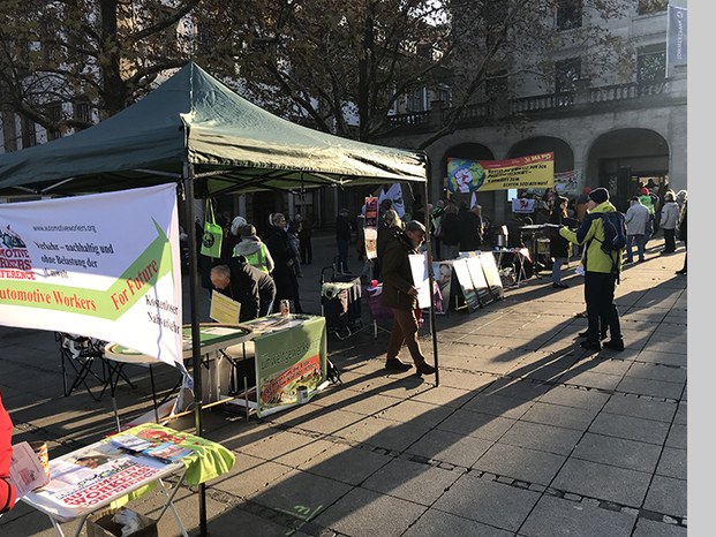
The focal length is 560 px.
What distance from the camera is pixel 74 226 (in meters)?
3.39

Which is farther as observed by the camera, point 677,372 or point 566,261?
point 566,261

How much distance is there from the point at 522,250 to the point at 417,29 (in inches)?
363

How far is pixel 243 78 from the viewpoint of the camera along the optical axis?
15.6 meters

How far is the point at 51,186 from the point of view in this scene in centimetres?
577

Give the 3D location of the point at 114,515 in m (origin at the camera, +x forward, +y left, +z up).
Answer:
(3.07, 1.36, -1.38)

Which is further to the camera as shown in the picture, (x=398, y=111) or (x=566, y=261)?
(x=398, y=111)

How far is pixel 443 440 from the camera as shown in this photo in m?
4.69

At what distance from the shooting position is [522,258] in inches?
517

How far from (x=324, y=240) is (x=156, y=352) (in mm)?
25769

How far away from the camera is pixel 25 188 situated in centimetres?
568

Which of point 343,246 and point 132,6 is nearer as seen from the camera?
point 132,6

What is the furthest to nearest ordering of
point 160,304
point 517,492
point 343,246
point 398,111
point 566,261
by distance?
point 398,111 > point 343,246 > point 566,261 > point 517,492 > point 160,304

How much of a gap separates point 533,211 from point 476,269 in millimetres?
8070

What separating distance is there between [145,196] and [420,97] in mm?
32175

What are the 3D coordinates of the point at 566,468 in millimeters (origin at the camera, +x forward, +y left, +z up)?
(4170, -1514, -1455)

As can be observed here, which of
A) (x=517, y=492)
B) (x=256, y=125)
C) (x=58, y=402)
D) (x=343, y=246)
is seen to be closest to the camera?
(x=517, y=492)

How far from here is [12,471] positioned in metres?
2.35

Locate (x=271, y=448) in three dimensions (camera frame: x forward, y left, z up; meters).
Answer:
(4.62, 0.72, -1.49)

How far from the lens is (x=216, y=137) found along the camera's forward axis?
3787 mm

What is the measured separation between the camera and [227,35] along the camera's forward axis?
13248 mm

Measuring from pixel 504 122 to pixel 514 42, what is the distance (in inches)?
205

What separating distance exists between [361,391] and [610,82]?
26.0 meters
